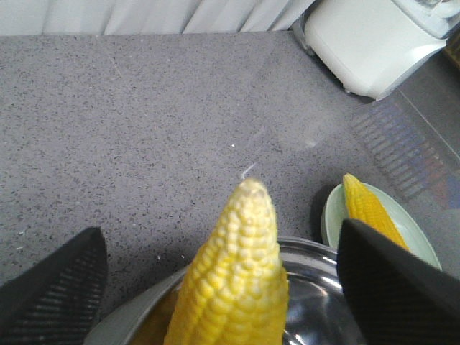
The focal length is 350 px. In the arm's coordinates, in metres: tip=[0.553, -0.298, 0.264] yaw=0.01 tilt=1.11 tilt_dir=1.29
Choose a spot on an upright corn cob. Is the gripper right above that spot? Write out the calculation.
Upright corn cob: at (233, 288)
Going straight down, the gripper lands at: (155, 288)
Offset right in the image ≈ -0.013 m, ignoring height (the point only appears right of the landing spot because of the viewpoint)
Offset up in the image ≈ -0.024 m
Image right, in the arm's axes = (cos(yaw), sin(yaw)) = (cos(0.01), sin(0.01)) = (1.000, 0.010)
Image up, in the arm's axes = (-sin(yaw), cos(yaw)) = (-0.010, 1.000)
Move = offset right × image right + offset up × image up = -0.013 × (1.000, 0.010) + (-0.024) × (-0.010, 1.000) = (-0.013, -0.024) m
Goal = tip + move = (0.553, -0.298) + (-0.013, -0.024) = (0.540, -0.322) m
Length of the move = √((-0.013)² + (-0.024)²) = 0.027 m
Lined up (within 0.02 m)? 0.027 ≥ 0.02, so no
